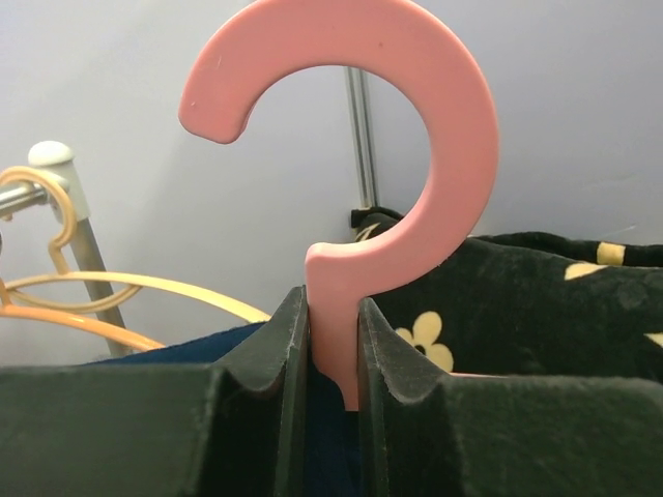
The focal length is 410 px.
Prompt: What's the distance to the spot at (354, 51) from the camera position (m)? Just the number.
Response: 0.085

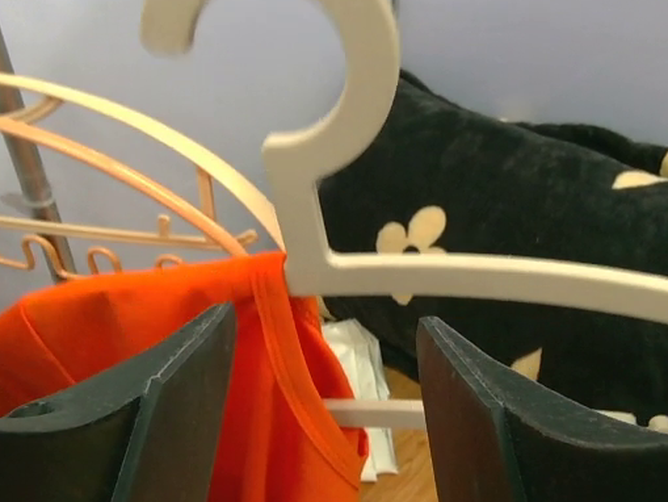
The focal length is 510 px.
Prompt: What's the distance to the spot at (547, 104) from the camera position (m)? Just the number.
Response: 0.683

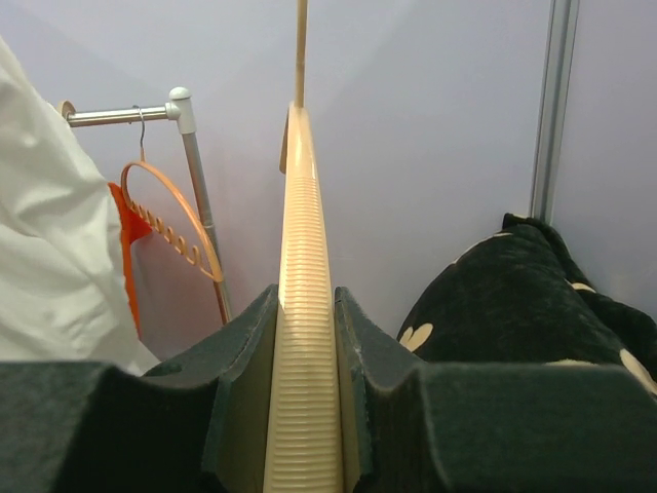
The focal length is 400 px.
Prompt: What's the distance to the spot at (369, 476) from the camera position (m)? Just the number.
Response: 0.065

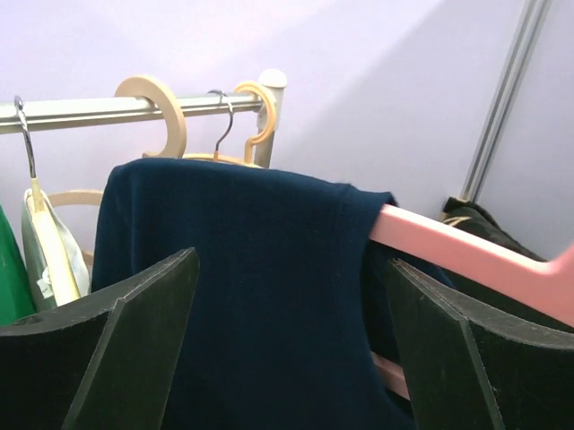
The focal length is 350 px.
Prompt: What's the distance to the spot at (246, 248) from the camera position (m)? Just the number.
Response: 0.173

